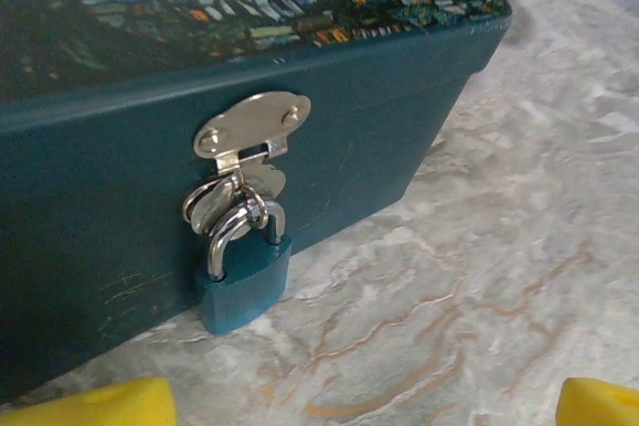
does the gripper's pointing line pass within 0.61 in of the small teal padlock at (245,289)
no

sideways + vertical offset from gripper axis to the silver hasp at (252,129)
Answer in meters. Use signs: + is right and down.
[-0.020, -0.057]

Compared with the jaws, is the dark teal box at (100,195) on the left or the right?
left

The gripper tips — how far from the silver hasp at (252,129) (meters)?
0.060

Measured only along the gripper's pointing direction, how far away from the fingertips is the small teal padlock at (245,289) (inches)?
0.8

